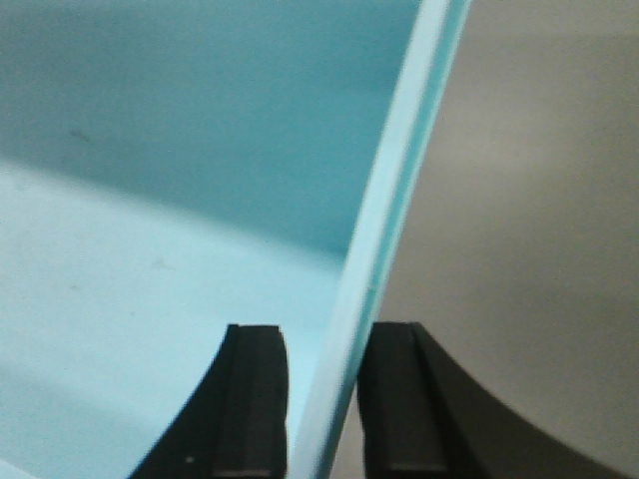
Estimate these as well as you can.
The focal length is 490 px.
I'm trying to figure out if pixel (387, 362) or pixel (396, 128) is closer to the camera. Which? Return JSON.
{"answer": "pixel (387, 362)"}
Checking: how far is pixel (403, 126) from my camera right now? Use centimetres. Return JSON.
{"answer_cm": 12.4}
Looking at this photo, what's the depth of pixel (330, 328)? Use centimetres. Return JSON.
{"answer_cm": 11.6}
What's the camera depth reading for pixel (245, 419)? Use centimetres. Return JSON.
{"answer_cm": 8.1}
Tell me: pixel (347, 378) or pixel (6, 412), which is nearer the camera? Return JSON.
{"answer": "pixel (347, 378)"}
